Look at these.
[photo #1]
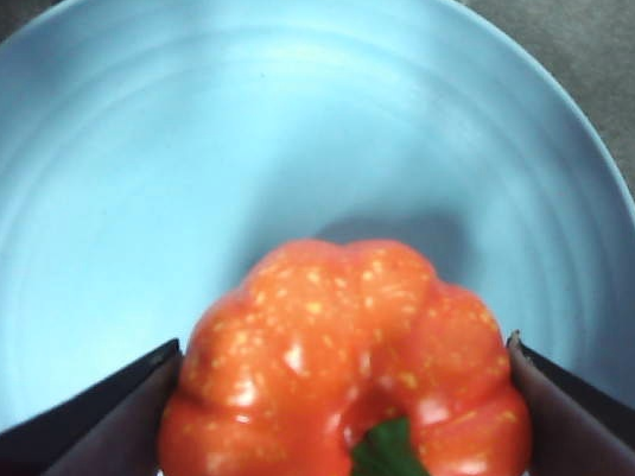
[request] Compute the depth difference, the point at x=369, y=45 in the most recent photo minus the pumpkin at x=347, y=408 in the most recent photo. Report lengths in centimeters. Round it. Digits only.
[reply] 5
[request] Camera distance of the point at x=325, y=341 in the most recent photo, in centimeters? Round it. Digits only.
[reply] 10
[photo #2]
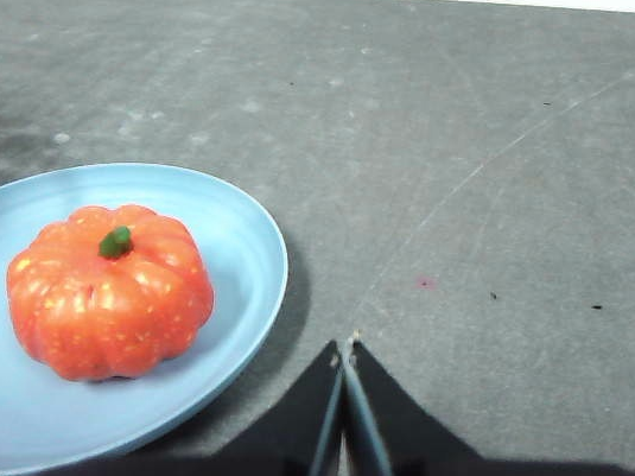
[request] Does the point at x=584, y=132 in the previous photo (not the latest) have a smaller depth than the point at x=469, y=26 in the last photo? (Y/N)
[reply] Y.
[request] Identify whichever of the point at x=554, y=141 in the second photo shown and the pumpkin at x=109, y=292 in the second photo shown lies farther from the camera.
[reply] point at x=554, y=141 in the second photo shown
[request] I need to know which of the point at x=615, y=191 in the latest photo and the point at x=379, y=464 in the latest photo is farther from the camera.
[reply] point at x=615, y=191 in the latest photo
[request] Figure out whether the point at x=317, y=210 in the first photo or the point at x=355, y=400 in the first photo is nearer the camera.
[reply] point at x=355, y=400 in the first photo
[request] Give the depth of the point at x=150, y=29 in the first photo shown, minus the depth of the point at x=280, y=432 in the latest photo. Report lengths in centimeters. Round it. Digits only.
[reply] 6
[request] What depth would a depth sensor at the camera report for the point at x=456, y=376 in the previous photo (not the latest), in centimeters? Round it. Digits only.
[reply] 10
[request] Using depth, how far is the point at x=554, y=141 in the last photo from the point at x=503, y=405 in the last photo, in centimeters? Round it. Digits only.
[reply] 25
